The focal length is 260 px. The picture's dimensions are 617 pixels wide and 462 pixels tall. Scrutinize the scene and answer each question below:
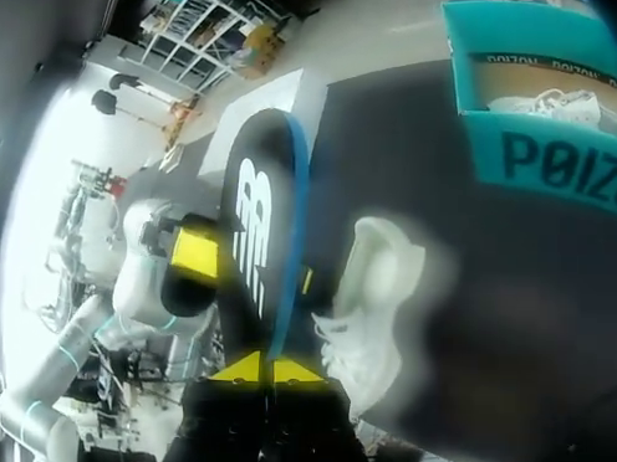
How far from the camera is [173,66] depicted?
3.89 metres

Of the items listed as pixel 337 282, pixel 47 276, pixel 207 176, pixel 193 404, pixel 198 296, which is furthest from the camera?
pixel 47 276

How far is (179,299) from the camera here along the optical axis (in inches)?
9.64

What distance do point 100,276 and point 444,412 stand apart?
4324 millimetres

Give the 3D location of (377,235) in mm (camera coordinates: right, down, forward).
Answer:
(87, 4, 322)

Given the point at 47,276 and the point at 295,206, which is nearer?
the point at 295,206

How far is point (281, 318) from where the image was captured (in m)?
0.10

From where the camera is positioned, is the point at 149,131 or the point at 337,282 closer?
the point at 337,282

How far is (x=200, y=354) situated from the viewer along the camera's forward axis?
5.963 feet

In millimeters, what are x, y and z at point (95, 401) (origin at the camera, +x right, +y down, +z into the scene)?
(-3624, 2928, 2674)

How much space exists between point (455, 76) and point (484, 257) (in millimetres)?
240

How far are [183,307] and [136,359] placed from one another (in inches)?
140.78

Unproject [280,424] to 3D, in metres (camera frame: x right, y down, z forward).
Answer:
(-0.007, 0.059, 0.065)

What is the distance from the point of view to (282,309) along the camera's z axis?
0.10m

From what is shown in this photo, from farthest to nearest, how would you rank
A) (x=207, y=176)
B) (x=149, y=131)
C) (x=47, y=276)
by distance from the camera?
(x=149, y=131) → (x=47, y=276) → (x=207, y=176)

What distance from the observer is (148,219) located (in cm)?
30.0

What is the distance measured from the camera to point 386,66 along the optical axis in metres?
1.63

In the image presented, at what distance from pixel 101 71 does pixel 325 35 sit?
3982 mm

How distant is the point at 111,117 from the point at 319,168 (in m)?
4.70

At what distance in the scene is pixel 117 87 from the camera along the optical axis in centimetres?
321.5

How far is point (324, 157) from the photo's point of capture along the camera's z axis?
22.64 inches

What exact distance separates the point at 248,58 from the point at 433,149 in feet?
10.01

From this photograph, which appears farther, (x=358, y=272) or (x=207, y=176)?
(x=207, y=176)
